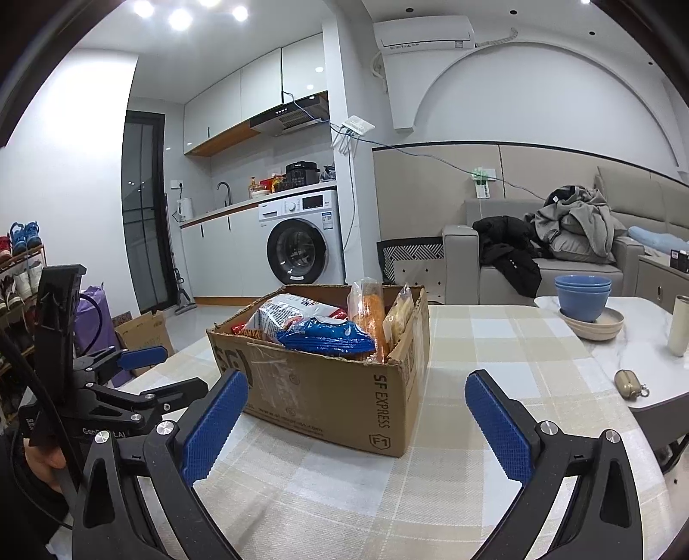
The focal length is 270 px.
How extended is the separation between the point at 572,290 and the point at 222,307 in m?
3.097

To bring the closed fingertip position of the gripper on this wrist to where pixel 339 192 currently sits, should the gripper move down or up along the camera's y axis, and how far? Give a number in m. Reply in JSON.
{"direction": "up", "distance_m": 0.849}

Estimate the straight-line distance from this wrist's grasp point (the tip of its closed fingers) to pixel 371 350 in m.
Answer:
0.086

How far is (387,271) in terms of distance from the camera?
2834 mm

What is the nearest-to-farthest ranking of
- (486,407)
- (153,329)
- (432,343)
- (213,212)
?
(486,407)
(432,343)
(153,329)
(213,212)

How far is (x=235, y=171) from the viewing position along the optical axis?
2.902m

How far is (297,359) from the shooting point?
0.681 feet

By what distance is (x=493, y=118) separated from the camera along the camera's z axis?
2073mm

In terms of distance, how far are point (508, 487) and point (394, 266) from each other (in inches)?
106.83

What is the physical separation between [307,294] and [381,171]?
8.677ft

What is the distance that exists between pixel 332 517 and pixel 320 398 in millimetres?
105

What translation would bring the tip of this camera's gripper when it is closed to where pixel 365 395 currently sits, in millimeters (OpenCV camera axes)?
(5, 38, 65)

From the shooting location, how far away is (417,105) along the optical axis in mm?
2289

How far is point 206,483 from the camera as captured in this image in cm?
17.8

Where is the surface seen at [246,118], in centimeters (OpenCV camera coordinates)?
(-118.9, -194.5, 218.0)

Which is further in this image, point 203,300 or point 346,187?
point 203,300

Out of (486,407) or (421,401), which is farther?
(421,401)

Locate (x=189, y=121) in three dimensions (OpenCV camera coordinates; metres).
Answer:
(-2.247, -2.383, 2.399)

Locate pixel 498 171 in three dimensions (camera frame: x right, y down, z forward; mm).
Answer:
(1463, -1323, 2223)

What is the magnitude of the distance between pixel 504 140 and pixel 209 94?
11.737 feet

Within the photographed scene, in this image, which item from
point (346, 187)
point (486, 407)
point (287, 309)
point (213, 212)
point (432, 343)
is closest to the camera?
point (486, 407)

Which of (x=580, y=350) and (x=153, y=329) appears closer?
(x=580, y=350)

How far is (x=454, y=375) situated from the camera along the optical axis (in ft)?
1.070

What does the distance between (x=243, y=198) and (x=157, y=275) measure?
1445 mm

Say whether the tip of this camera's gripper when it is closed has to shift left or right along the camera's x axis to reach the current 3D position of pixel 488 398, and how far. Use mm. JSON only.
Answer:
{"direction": "right", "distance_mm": 48}

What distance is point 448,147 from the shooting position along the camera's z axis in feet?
7.637

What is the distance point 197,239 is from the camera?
2.682 meters
